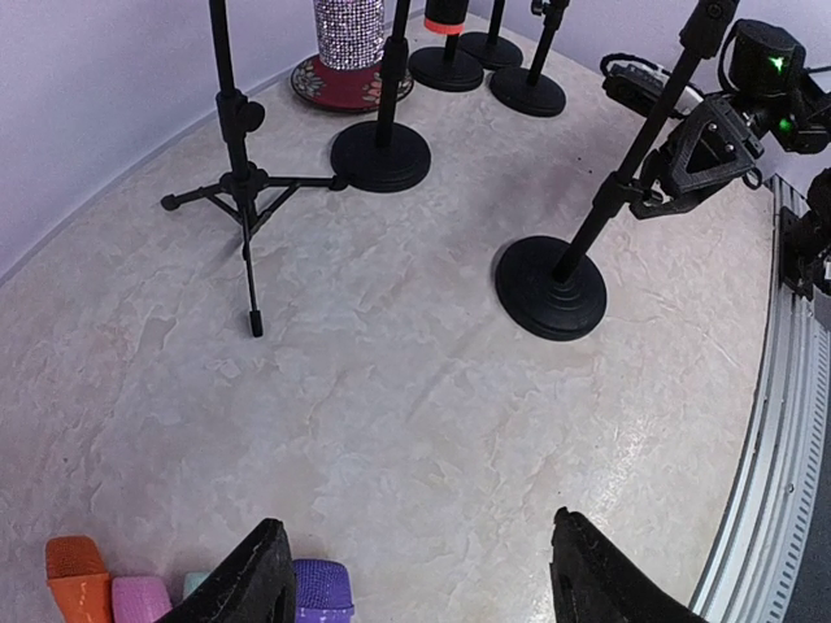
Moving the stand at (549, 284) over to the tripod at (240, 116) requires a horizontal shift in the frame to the left.
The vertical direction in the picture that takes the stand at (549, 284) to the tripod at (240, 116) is up.
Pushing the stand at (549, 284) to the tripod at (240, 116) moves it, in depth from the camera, closer
